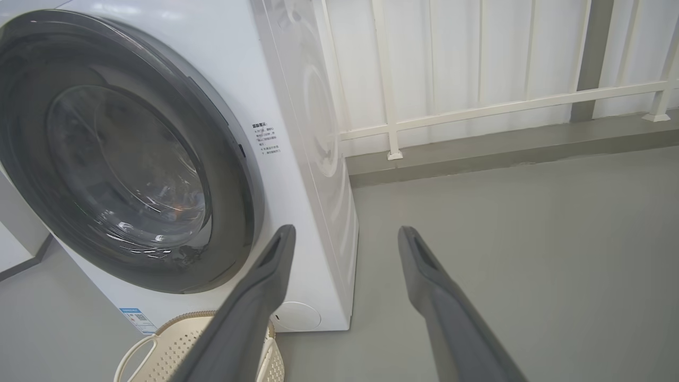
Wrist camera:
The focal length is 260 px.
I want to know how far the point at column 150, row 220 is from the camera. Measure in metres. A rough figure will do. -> 0.51 m
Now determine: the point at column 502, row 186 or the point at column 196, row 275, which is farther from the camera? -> the point at column 502, row 186
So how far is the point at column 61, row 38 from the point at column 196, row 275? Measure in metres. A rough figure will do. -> 0.39 m
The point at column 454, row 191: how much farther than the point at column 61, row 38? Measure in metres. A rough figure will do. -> 0.67 m
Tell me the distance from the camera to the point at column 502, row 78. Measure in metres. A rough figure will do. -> 1.03 m
